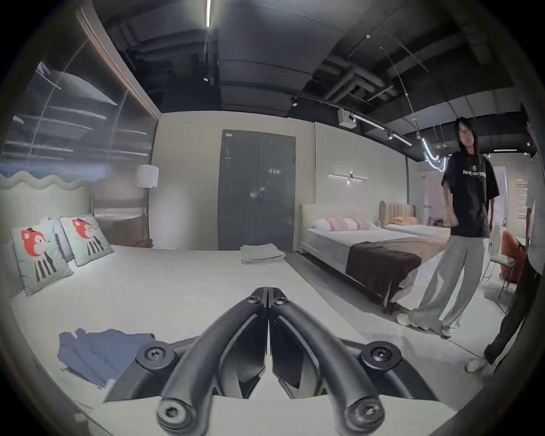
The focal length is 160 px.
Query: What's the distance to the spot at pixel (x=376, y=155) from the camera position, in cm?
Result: approximately 352.9 cm
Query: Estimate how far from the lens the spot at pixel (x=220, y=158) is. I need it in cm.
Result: approximately 270.6 cm
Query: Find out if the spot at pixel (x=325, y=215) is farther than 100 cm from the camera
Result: yep
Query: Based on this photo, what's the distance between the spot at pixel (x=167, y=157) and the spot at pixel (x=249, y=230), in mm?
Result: approximately 2088 mm
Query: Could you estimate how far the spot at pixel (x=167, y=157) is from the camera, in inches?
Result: approximately 96.4 in
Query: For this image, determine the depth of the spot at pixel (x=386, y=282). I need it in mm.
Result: approximately 1093 mm
